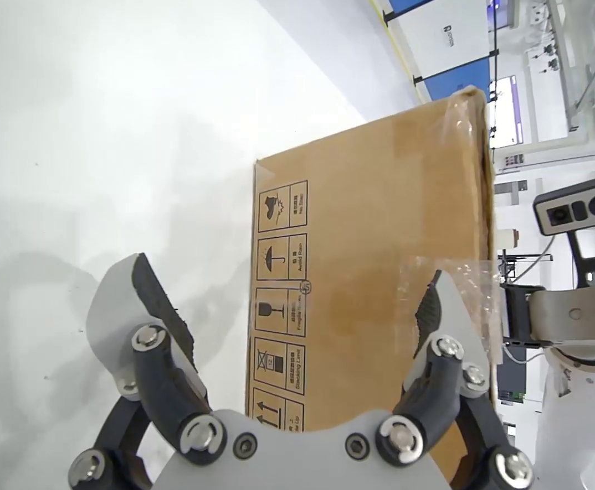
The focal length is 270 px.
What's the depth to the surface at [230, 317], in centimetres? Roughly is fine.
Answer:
The surface at [230, 317] is at a depth of 20 centimetres.
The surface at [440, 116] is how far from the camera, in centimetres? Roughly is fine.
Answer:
The surface at [440, 116] appears at a camera distance of 15 centimetres.
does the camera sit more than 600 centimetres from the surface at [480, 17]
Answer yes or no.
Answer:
no
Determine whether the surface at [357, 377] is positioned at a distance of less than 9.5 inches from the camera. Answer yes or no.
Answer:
yes
